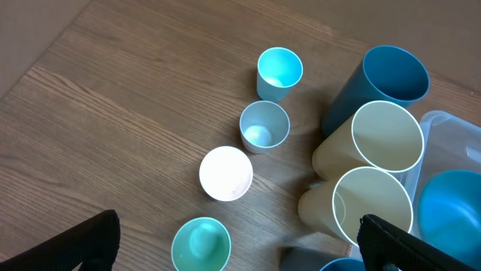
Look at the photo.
<question>gripper pushed 0.1 meters where it points... still short of the grey-blue cup @ (x=264, y=123)? Write 1 for yes and 0 for no.</question>
<answer>1</answer>
<question>In this wrist-cam shot, is the grey-blue cup @ (x=264, y=123) on the left or the right side of the fingers?</question>
<answer>right</answer>
